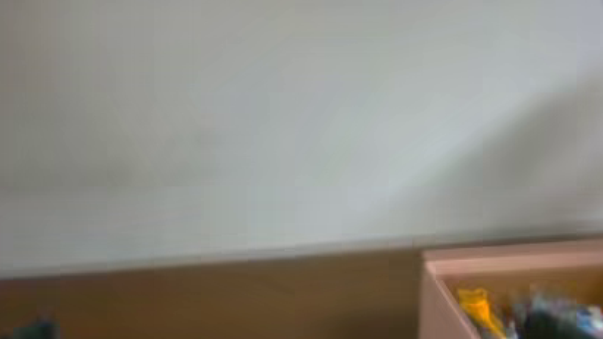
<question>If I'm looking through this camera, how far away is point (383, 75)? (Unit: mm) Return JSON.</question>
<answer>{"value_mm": 625}</answer>
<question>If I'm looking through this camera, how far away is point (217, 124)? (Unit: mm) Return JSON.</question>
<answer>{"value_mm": 621}</answer>
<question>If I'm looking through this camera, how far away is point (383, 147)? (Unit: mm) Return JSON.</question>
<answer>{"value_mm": 651}</answer>
